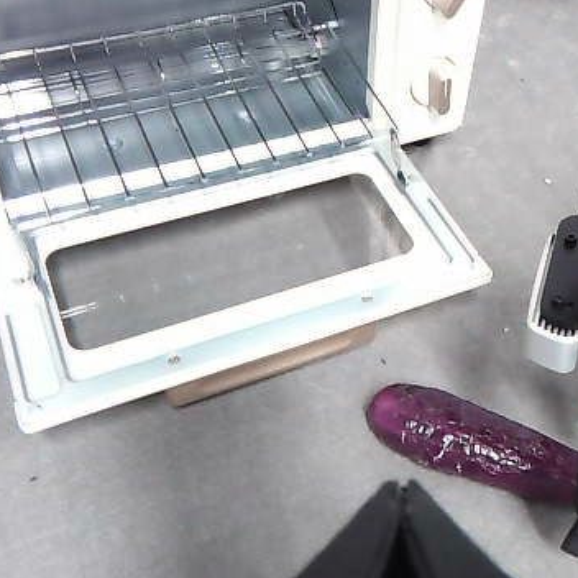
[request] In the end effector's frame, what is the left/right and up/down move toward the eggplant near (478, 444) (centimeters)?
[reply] 4.5 cm right; 13.1 cm down
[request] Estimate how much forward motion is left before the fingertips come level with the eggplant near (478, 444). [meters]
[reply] 0.286 m
